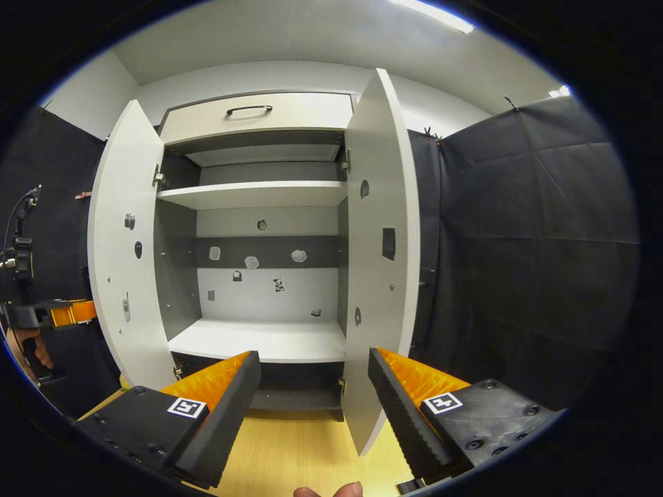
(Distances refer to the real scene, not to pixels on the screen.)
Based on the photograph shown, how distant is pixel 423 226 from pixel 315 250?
0.53 m

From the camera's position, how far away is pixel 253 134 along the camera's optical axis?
0.40m

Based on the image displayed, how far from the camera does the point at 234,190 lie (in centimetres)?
42.4

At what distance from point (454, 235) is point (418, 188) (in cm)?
28.8

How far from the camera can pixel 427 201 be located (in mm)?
937

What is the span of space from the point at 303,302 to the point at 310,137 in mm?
554

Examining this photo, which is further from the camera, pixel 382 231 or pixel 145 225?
pixel 145 225

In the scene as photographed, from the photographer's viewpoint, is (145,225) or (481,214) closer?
(145,225)

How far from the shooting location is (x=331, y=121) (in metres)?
0.42

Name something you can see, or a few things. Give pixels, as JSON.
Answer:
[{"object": "tabletop", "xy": [295, 452]}]

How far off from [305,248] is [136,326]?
53.8 cm

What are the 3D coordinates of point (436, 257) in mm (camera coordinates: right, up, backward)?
(490, -46, -945)

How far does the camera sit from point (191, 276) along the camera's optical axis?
0.59 metres

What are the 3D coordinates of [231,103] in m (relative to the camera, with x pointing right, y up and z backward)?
(-0.222, 0.393, -0.374)

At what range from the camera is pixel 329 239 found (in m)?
0.71

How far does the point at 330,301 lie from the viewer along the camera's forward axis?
712 mm

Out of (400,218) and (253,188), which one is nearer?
(400,218)

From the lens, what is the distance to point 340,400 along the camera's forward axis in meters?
0.51
